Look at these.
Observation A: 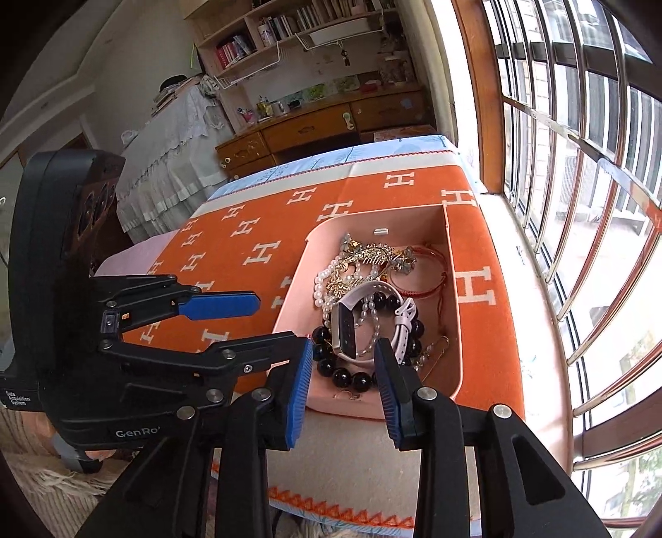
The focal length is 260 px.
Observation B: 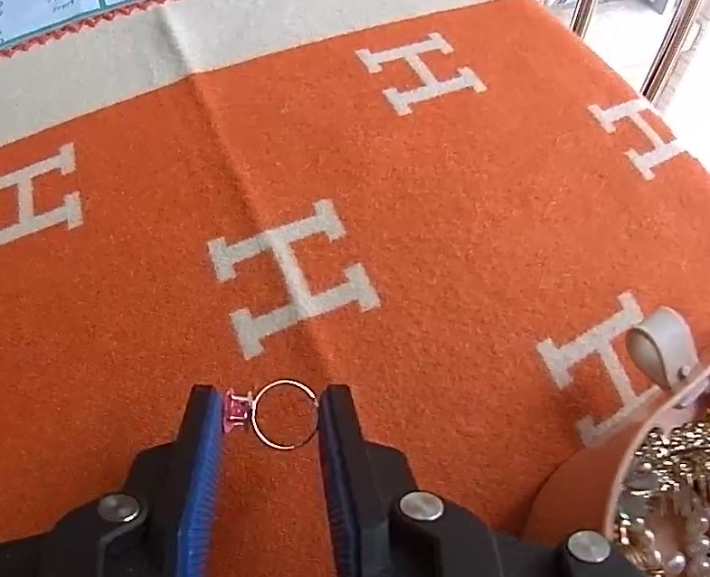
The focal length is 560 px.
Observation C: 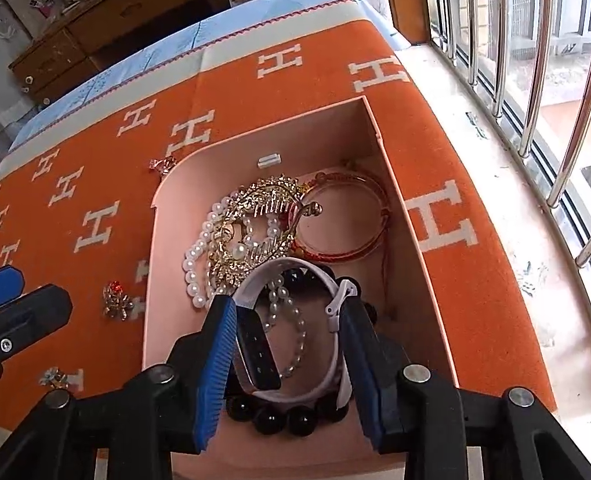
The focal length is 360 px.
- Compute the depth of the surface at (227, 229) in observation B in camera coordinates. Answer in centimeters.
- 18.3 cm
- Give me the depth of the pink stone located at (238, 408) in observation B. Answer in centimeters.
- 15.4 cm
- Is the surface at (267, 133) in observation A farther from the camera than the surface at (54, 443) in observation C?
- yes
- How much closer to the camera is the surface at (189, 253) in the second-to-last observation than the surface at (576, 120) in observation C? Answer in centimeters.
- 17.3 cm
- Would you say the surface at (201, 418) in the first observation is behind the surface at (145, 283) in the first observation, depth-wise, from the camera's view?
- no
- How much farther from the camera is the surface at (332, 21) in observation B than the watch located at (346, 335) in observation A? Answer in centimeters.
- 6.2 cm
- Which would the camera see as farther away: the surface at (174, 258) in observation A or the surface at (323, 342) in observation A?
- the surface at (174, 258) in observation A
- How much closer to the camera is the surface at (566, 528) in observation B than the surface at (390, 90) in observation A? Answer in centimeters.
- 77.0 cm
